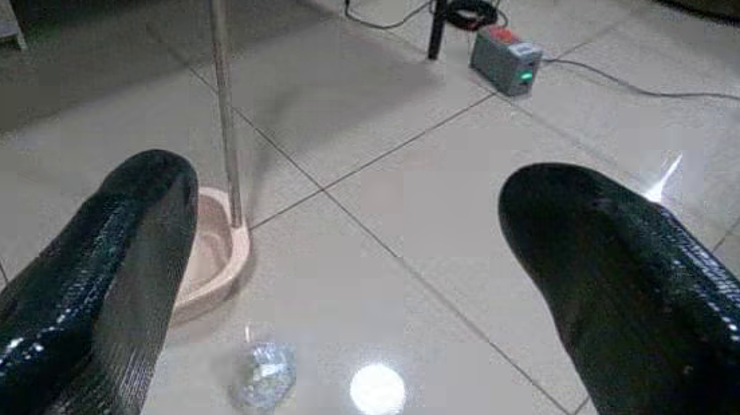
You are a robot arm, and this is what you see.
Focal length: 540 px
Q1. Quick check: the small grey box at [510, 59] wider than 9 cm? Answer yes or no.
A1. yes

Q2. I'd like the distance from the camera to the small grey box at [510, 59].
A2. It's 47.2 in away.

